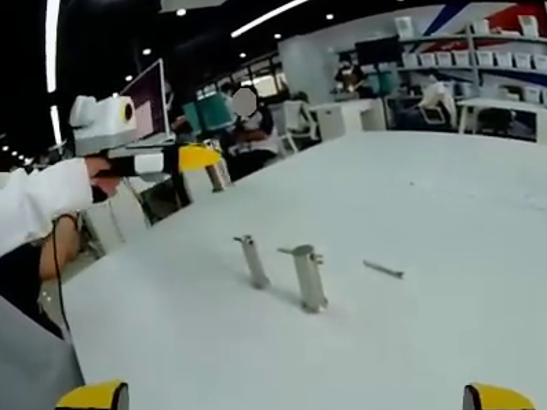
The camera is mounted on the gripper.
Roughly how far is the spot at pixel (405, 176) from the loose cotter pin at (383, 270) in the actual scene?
33.3 cm
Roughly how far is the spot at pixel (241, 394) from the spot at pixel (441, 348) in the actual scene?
16.3 cm
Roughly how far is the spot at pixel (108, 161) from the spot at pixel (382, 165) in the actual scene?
57.3 cm
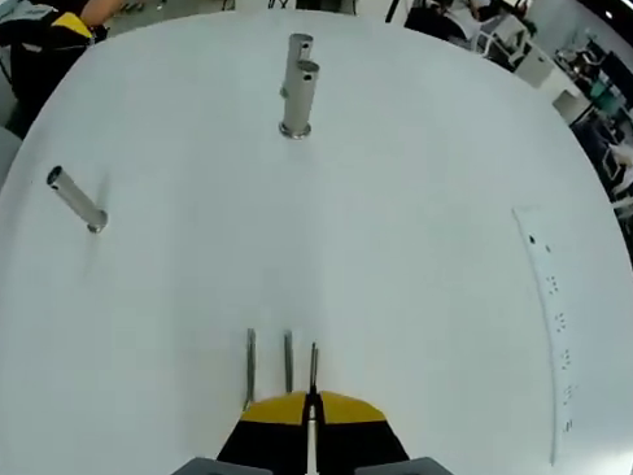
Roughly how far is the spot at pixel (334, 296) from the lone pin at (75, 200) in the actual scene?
18.0 cm
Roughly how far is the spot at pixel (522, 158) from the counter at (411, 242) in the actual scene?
27.3 cm
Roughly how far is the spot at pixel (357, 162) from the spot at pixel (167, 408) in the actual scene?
22.0 cm
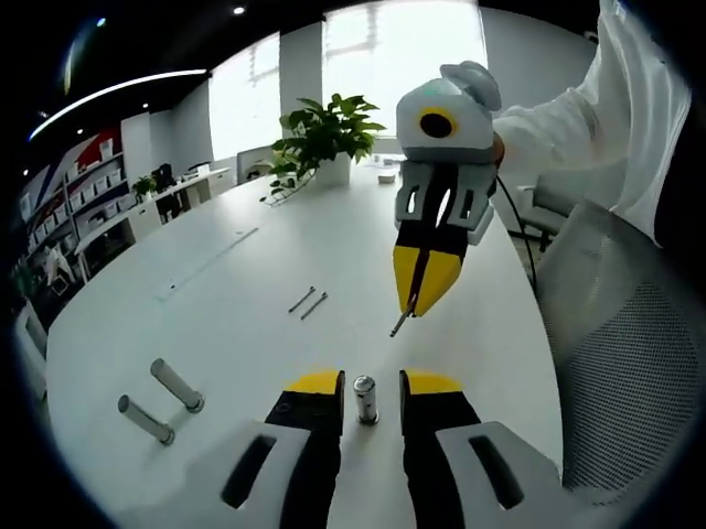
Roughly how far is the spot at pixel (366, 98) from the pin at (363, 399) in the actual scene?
267.9 cm
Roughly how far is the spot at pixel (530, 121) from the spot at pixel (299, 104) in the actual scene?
285.4 cm
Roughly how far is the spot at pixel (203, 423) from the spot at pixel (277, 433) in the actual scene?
18.3 cm
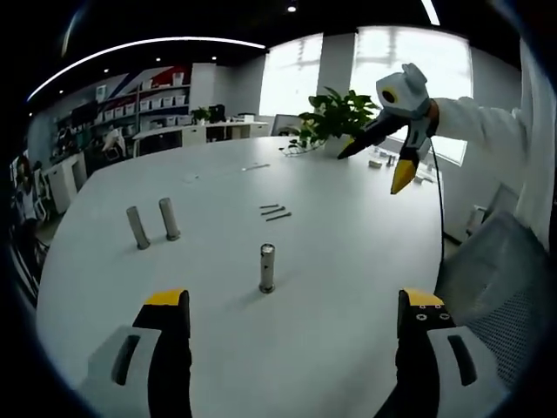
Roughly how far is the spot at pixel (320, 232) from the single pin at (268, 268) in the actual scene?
15.6 cm
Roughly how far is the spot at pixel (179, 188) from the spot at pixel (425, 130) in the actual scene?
51.7 cm
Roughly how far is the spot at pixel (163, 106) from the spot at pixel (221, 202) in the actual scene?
495.4 cm
